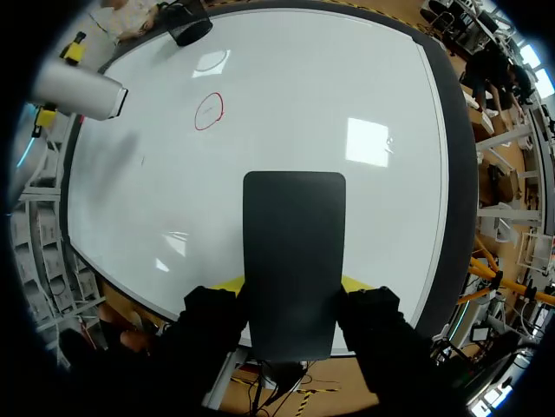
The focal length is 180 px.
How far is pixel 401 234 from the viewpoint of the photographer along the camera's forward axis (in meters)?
0.19

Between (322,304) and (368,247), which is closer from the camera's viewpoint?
(322,304)

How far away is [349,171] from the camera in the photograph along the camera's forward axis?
195mm

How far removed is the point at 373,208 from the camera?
19.4cm

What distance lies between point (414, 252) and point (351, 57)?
0.29m

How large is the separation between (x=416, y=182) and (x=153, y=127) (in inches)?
15.16

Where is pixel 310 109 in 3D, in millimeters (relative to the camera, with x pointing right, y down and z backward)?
(27, -120, -195)

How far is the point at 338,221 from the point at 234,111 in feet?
0.64

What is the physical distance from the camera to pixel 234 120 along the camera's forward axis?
20.0cm

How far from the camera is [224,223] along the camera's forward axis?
0.20 m

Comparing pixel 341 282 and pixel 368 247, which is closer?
pixel 341 282

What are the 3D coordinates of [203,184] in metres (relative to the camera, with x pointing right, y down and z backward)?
(-0.103, -0.030, -0.204)

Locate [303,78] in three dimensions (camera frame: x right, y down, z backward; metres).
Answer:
(0.020, -0.170, -0.194)

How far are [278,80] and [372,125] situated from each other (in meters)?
0.13

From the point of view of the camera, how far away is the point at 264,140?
0.20m

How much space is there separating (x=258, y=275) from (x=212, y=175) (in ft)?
0.52

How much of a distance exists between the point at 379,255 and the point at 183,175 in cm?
26.4

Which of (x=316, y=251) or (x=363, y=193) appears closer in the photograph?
(x=316, y=251)

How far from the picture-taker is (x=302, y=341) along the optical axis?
0.280 ft

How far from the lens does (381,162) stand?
19.2cm

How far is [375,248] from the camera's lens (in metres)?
0.20
